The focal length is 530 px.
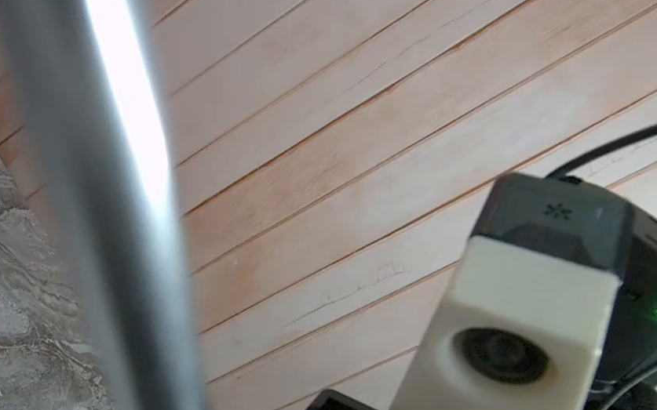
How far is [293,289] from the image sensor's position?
2.206ft

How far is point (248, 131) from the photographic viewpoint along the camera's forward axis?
0.639 meters

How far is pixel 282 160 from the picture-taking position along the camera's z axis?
0.646 m

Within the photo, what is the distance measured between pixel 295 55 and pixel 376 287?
272mm

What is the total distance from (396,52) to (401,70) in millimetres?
18

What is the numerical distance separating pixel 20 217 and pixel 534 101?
569 mm

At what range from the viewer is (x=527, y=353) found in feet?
0.414

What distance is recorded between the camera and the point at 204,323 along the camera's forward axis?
67.6 cm

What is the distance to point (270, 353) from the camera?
0.687 m

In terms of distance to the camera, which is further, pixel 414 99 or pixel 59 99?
pixel 414 99

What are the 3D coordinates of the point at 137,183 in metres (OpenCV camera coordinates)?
(-0.013, -0.001, 0.034)

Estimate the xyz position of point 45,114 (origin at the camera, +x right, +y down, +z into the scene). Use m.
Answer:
(-0.018, -0.005, 0.032)

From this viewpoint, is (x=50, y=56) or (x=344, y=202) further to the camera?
(x=344, y=202)

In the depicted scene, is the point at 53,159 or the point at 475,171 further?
the point at 475,171

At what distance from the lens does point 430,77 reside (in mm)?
635

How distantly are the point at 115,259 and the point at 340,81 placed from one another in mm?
612

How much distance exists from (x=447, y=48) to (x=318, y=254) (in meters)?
0.250

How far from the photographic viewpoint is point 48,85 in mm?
32

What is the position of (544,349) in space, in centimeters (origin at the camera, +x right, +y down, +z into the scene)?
(4.6, 3.0, 12.1)

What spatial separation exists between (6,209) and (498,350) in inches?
21.69

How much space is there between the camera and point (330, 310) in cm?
67.9
